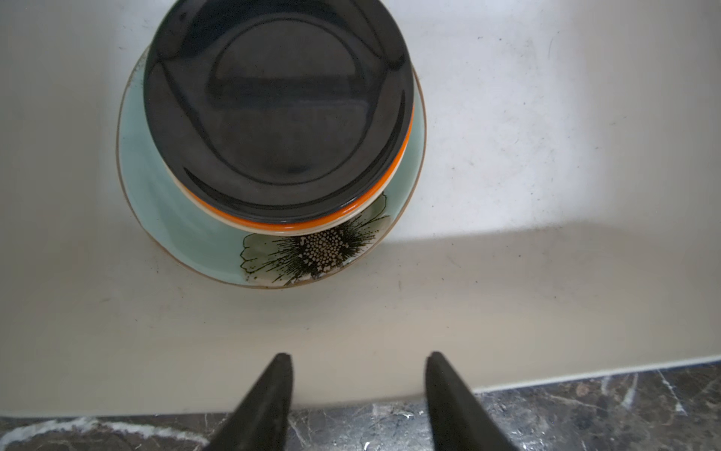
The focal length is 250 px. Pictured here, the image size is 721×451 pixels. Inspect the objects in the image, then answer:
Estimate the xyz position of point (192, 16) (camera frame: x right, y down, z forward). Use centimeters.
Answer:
(-9.2, -10.8, 14.0)

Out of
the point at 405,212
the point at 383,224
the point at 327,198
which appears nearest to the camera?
the point at 327,198

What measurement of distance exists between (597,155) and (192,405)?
0.326 m

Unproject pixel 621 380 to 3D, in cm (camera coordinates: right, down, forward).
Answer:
(17.9, 9.9, 17.2)

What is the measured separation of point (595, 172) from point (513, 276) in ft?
0.327

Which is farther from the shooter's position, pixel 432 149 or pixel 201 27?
pixel 432 149

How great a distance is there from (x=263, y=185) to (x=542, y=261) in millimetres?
191

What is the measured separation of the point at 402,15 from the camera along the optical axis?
0.668ft

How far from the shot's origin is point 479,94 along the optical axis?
0.640ft

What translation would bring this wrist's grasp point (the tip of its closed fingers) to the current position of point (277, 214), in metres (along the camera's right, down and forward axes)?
(-0.042, -0.056, 0.040)

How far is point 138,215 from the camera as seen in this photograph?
0.149 meters

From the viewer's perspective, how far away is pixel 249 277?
150 mm

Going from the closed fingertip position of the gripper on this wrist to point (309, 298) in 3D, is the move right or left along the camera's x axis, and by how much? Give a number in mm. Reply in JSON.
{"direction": "left", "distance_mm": 32}

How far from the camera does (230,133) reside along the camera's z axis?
0.466ft

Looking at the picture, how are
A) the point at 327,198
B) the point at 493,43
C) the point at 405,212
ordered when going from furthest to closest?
the point at 493,43, the point at 405,212, the point at 327,198

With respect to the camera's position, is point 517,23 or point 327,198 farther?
point 517,23

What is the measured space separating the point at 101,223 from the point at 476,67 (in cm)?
29.4

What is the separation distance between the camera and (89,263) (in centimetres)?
16.9

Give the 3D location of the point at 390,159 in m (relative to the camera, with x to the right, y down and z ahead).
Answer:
(0.018, -0.034, 0.143)

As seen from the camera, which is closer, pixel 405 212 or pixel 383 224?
pixel 383 224

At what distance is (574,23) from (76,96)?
0.393m

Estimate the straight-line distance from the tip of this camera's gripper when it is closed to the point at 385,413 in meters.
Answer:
0.096

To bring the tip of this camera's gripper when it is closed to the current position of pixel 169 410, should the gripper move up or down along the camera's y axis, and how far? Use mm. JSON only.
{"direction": "down", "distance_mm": 57}

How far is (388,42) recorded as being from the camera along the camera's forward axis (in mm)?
147

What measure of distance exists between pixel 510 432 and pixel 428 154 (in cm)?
18.2

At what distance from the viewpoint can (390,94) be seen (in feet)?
0.475

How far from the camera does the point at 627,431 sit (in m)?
0.167
